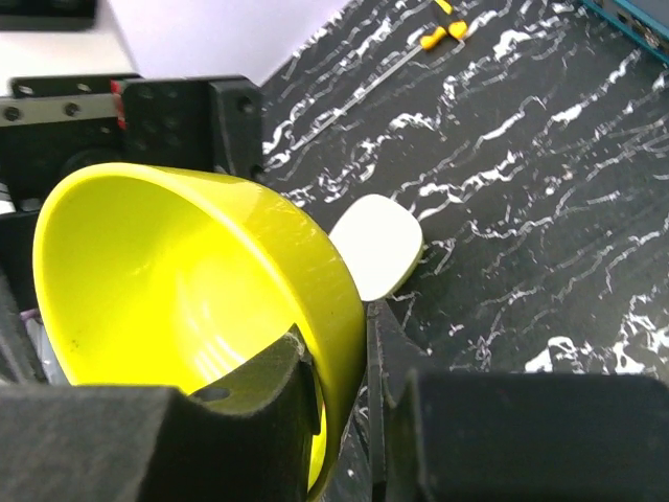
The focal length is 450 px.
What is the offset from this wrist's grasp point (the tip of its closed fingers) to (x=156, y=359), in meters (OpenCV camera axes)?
(-0.071, 0.022, 0.026)

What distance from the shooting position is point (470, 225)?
46.3cm

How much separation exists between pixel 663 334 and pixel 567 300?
7.7 cm

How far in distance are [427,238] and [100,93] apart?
0.353 meters

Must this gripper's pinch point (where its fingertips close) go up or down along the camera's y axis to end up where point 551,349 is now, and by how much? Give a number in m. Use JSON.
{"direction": "down", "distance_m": 0.068}

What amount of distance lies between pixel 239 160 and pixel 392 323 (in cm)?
13.4

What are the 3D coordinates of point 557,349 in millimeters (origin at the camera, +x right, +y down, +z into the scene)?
(196, 87, 381)

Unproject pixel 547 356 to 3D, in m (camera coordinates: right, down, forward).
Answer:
(0.188, 0.093, 0.385)

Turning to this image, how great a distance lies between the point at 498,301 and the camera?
42.4 centimetres

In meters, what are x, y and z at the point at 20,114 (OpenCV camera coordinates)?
(-0.122, -0.053, 0.185)

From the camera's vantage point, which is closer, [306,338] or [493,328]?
[306,338]

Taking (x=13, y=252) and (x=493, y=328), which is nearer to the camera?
(x=13, y=252)

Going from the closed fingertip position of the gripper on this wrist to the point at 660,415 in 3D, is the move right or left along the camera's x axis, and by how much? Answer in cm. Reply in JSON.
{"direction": "right", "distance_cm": 1.9}

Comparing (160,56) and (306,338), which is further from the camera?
(160,56)

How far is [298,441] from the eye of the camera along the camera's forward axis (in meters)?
0.078

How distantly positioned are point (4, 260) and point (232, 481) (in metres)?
0.194

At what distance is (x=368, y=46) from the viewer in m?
0.626

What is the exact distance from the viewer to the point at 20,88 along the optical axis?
186 mm

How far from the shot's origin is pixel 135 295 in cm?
16.9

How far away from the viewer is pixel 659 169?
0.378 meters

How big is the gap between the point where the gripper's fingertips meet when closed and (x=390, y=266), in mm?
302

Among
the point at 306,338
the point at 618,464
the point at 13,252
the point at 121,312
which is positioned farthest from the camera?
the point at 13,252

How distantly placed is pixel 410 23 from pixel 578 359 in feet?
1.534

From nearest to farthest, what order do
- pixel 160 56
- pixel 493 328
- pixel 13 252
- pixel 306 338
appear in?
pixel 306 338 < pixel 13 252 < pixel 493 328 < pixel 160 56

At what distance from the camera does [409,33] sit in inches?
23.25

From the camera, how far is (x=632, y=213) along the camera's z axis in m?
0.380

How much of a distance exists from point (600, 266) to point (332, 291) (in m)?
0.354
